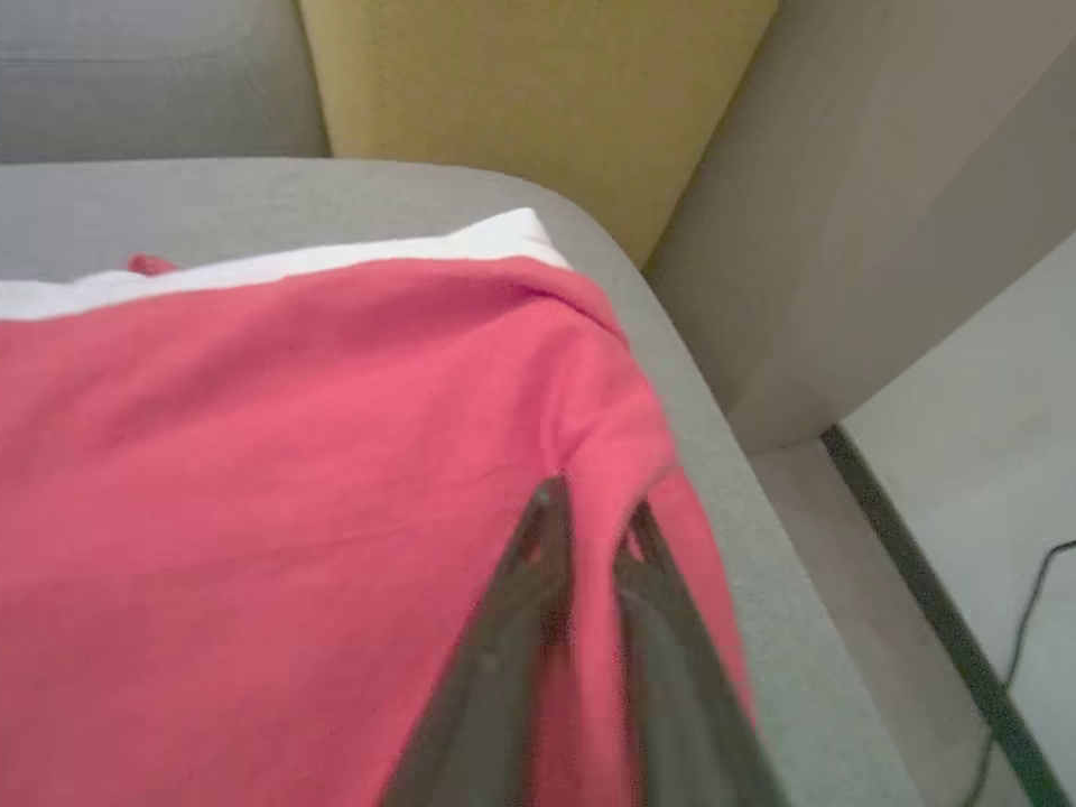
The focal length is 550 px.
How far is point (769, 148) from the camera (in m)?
0.459
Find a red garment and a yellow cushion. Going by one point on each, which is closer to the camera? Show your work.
Red garment: at (200, 480), depth ≈ 14.1 cm
Yellow cushion: at (563, 93), depth ≈ 38.2 cm
Comparison: 14.1 < 38.2
Closer to the camera: red garment
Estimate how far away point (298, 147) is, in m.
0.417
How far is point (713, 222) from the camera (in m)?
0.537
